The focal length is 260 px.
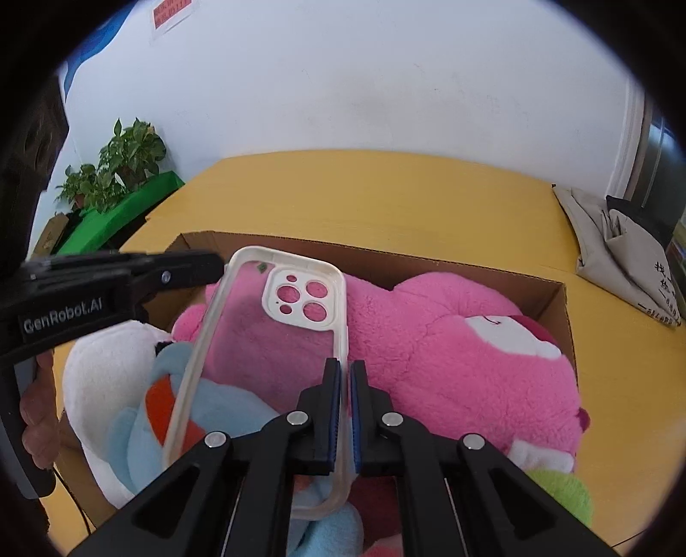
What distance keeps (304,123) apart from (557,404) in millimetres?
846

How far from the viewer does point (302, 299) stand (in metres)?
0.163

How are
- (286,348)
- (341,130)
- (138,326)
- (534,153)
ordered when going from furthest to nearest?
(341,130) > (534,153) > (138,326) > (286,348)

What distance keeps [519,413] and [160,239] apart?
2.185 feet

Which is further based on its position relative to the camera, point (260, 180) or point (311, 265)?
point (260, 180)

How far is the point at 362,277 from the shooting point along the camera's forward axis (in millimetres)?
266

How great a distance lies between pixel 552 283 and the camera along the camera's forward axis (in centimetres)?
19.2

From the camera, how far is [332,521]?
0.096m

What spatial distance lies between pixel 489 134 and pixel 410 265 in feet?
1.896

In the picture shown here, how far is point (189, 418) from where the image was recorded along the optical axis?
0.098m

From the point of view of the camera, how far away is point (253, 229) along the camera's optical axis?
1.454 feet

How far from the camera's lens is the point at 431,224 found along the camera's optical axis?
40.7cm

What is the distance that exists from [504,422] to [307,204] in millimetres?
482

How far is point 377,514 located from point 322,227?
40.1 centimetres

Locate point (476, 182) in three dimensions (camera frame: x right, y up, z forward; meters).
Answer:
(0.299, 0.259, 0.502)

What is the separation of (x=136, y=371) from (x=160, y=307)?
0.553 ft

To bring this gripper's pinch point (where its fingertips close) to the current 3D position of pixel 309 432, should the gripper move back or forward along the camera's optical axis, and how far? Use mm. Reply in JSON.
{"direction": "back", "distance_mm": 53}

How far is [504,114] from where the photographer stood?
450mm

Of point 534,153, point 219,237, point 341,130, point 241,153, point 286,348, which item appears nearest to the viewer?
point 286,348

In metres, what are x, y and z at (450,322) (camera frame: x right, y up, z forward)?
(0.067, -0.016, 0.156)

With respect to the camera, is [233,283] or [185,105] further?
[185,105]

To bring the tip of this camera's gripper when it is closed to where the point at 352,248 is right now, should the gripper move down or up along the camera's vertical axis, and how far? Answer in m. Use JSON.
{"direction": "up", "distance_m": 0.082}

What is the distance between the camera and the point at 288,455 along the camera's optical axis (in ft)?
0.214

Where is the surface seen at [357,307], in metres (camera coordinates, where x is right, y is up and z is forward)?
(0.008, -0.007, 0.174)

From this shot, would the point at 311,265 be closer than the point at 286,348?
No

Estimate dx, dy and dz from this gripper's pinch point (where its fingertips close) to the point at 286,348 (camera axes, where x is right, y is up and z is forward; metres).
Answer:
(-0.035, 0.007, 0.017)

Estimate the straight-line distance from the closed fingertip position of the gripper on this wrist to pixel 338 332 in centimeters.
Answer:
2.7
